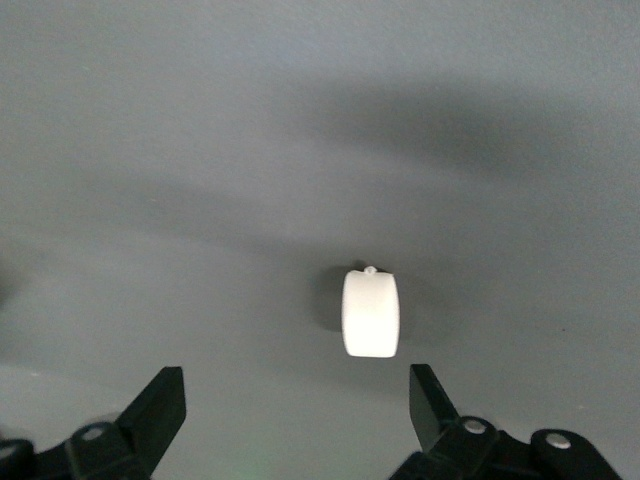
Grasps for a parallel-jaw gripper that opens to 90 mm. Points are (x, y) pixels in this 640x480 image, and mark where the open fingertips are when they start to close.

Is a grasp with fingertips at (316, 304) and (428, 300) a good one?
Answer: Yes

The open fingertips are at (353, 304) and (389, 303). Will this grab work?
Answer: No

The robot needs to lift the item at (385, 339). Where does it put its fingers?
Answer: [[330, 304], [412, 302]]

